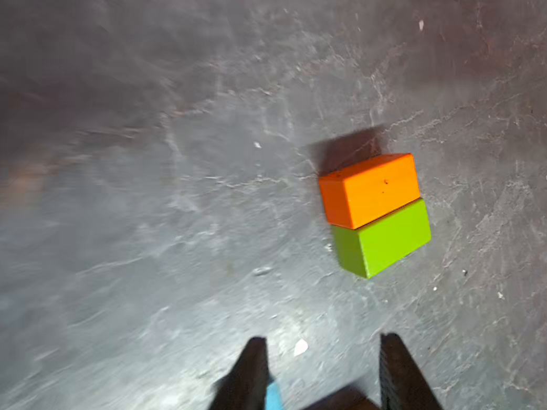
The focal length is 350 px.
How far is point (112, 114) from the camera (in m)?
0.17
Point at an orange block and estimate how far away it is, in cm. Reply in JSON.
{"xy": [364, 191], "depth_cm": 21.3}
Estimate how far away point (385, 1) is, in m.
0.27
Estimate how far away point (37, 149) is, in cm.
15.4
